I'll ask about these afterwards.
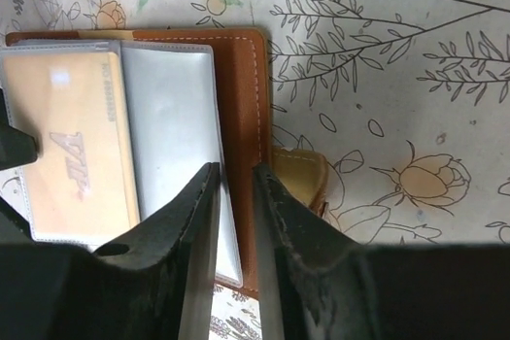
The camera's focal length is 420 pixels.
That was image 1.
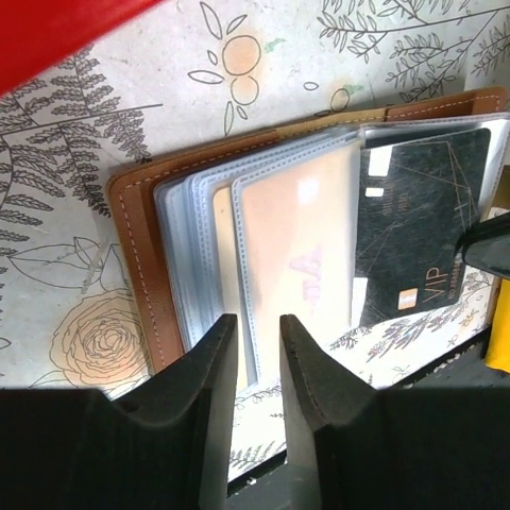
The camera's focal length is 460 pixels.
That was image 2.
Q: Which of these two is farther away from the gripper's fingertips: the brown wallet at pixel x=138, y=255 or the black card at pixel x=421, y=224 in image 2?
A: the black card
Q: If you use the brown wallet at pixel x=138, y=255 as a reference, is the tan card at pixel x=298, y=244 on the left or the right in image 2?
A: right
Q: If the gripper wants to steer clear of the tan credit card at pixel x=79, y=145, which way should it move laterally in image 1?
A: right
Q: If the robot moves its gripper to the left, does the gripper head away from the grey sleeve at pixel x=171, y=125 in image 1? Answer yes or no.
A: no
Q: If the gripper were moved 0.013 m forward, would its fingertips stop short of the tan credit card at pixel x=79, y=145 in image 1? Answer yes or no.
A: yes
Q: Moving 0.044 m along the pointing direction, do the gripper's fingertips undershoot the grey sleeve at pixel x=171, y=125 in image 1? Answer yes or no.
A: no
